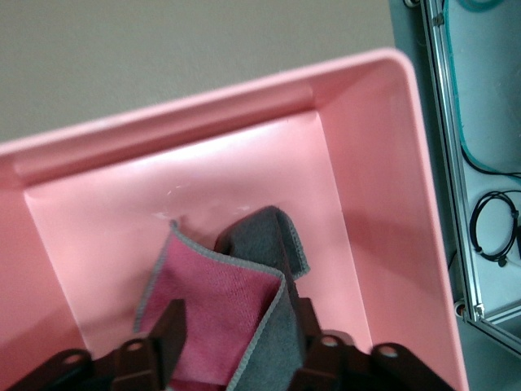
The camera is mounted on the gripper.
Along the approach vector, what's the offset from the TCP to the bin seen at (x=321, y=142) in centimetres? Just the number. 9.7
According to the camera on the gripper, do we move up or down to point at the bin? up
How much should the end effector move right or left, up or down, and forward or back to get to the cloth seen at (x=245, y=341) in centimetres? Just the number. Use signs: + is right and up and forward. (+0.2, -1.3, -0.7)
Checking alignment with the bin: does the arm go left or right? right
